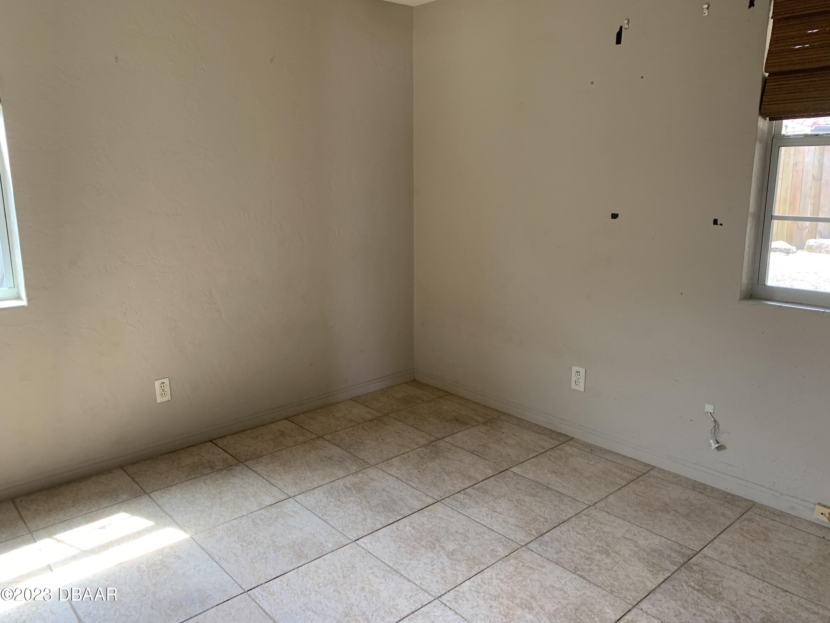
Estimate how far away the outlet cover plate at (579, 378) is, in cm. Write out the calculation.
Edges: (578, 366), (577, 390)
True size ≈ 12.5 cm
Apparent size = √((578 - 577)² + (390 - 366)²) = 24 px
Focal length ≈ 620 px
Depth = focal length · true size / apparent size = 620 · 12.5 / 24 = 322.9 cm
